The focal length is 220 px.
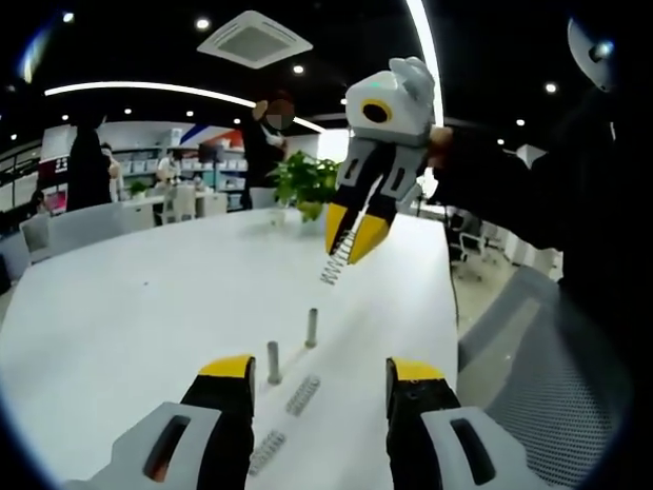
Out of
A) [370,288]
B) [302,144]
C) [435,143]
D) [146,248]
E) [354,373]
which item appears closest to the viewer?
[435,143]

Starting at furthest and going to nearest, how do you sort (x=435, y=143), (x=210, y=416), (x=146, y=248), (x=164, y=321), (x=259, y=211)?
(x=259, y=211) > (x=146, y=248) > (x=164, y=321) > (x=435, y=143) > (x=210, y=416)

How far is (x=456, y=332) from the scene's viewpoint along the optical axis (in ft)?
1.054

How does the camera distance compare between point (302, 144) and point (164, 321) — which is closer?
point (164, 321)

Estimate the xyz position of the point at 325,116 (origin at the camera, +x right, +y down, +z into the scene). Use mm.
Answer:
(-16, -3077, 4720)

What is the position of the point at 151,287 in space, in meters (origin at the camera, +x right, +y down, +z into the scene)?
(-0.377, 0.085, 0.365)

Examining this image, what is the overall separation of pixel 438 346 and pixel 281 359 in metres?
0.235

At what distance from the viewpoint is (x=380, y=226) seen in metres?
0.186

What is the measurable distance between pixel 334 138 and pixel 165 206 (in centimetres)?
422.2

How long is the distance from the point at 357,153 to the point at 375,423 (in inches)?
11.00

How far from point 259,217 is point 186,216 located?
1.808m

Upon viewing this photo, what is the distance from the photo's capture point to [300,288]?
45.0 centimetres

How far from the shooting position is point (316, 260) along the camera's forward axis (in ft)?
2.013

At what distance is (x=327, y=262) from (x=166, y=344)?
0.445m

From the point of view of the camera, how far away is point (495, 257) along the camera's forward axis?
348.4cm

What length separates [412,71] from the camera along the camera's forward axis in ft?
0.455

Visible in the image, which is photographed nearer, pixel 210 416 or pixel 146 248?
pixel 210 416

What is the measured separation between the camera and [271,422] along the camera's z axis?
6.38 inches

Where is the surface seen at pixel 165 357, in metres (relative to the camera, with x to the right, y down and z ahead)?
(-0.211, 0.144, 0.208)

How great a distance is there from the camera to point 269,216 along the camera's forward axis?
124.5 cm

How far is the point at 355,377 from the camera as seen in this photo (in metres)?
0.233

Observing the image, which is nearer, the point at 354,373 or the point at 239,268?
the point at 354,373

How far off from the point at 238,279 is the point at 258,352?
9.20 inches
